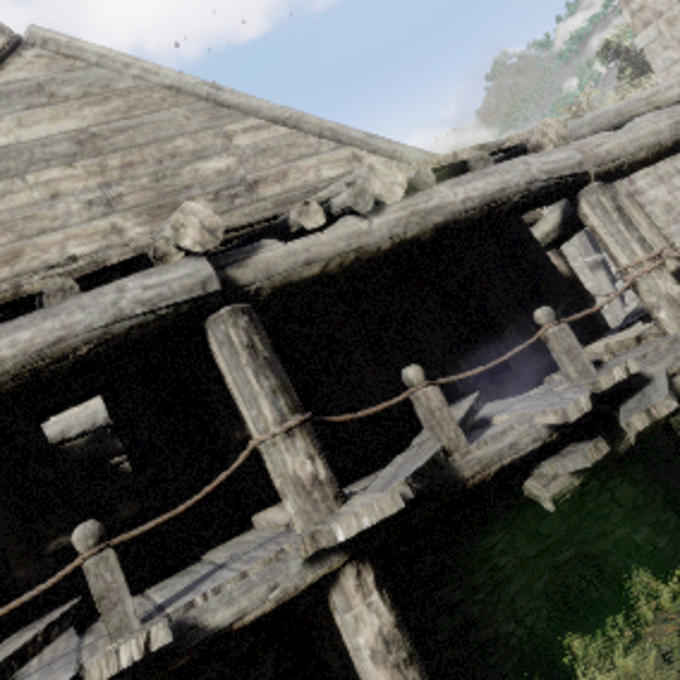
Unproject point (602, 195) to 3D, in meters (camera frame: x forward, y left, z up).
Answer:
(7.69, -2.79, 1.54)

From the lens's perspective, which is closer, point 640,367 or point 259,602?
point 259,602

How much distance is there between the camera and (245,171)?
9.29 meters

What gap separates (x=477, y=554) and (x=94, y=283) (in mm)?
4875

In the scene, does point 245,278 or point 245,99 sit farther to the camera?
point 245,99

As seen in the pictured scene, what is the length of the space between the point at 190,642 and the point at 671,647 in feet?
16.5

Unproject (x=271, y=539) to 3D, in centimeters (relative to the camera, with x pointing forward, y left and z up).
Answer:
(632, 47, -152)

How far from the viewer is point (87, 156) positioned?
8840 mm

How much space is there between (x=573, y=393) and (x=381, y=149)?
468 centimetres

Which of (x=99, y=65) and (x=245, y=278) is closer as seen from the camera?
(x=245, y=278)

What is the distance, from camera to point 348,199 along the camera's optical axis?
6841 mm

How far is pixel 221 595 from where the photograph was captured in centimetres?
547

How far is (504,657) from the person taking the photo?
8.32m

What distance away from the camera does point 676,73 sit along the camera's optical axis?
18343mm

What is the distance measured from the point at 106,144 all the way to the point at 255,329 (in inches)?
156

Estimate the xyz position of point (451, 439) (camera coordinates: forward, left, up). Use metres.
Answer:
(6.43, -0.96, -0.80)

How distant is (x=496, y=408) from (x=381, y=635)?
8.89 feet

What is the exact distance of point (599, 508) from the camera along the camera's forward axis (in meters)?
9.04

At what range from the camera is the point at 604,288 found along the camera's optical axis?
28497mm

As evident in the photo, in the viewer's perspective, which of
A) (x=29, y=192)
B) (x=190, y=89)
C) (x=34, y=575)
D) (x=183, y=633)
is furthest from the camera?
(x=190, y=89)

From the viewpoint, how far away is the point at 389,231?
6.89 metres

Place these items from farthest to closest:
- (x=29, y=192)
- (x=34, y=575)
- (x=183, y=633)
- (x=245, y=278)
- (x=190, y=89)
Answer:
1. (x=190, y=89)
2. (x=29, y=192)
3. (x=34, y=575)
4. (x=245, y=278)
5. (x=183, y=633)

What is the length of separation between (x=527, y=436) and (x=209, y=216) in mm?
3217
